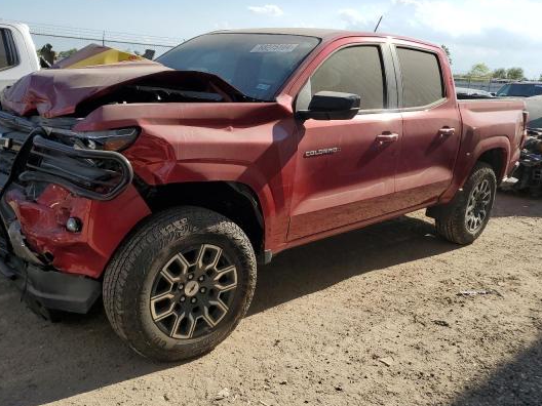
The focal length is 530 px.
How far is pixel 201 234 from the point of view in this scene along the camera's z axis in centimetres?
281

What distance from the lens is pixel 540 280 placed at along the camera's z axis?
4.61 metres

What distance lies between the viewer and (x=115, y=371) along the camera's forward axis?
2842 mm

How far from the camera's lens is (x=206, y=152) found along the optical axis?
2794 mm

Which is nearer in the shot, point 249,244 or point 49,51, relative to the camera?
point 249,244

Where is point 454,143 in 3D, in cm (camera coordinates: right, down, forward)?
(160, -53, 466)

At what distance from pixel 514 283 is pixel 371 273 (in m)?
1.20

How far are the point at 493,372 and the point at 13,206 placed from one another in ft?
9.25

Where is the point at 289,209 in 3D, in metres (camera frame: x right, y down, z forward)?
(0.12, 0.04, 3.32)

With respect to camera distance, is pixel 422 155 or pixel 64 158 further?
pixel 422 155

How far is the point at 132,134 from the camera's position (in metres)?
2.54

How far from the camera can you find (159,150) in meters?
2.62

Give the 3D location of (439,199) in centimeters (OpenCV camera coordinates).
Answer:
(153, -3, 483)

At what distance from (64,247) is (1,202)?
56 cm

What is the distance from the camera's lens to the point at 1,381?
267 centimetres

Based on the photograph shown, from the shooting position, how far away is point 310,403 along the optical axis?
2.71 metres

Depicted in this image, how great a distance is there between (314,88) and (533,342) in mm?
2188

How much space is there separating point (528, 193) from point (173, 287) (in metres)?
6.91

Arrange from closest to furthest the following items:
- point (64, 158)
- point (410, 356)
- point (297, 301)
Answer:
1. point (64, 158)
2. point (410, 356)
3. point (297, 301)

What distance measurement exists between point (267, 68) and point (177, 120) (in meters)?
1.09

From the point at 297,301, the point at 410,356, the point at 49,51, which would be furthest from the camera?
the point at 49,51

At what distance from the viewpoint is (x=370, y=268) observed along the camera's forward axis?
4579mm

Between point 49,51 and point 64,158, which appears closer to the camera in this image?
point 64,158
